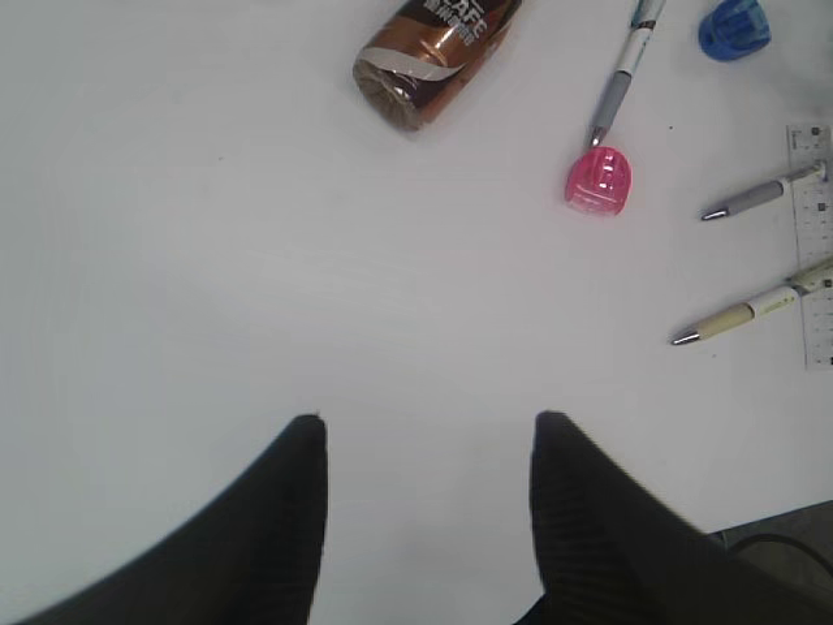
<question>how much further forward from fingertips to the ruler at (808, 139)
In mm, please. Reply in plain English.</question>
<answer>The forward offset of the ruler at (808, 139) from the gripper's fingertips along the approach axis is 339mm.</answer>
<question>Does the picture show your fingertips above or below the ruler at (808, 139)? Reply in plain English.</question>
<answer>The fingertips appear below the ruler at (808, 139) in the picture.</answer>
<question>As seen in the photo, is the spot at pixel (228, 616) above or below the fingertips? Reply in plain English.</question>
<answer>The spot at pixel (228, 616) appears below the fingertips in the photo.</answer>
